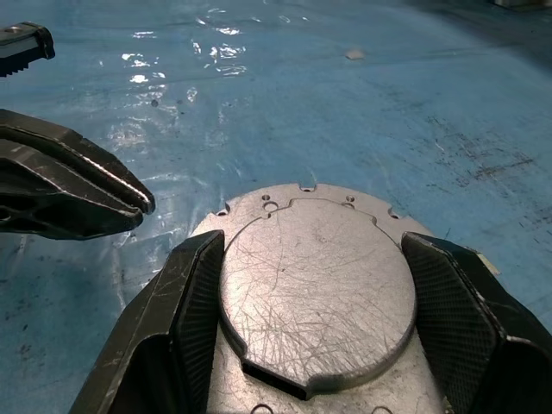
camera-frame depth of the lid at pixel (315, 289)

In this image, the depth of the lid at pixel (315, 289) is roughly 89 millimetres.

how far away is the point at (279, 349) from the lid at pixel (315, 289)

The Euclidean distance from the lid at pixel (315, 289) to the point at (279, 349) measures 19 millimetres.

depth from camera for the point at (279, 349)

The point at (279, 349) sits 77 millimetres from the camera.

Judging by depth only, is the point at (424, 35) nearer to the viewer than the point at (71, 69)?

no

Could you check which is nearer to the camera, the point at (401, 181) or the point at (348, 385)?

Of the point at (401, 181) and the point at (348, 385), the shallower in depth is the point at (348, 385).

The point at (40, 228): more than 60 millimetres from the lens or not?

yes

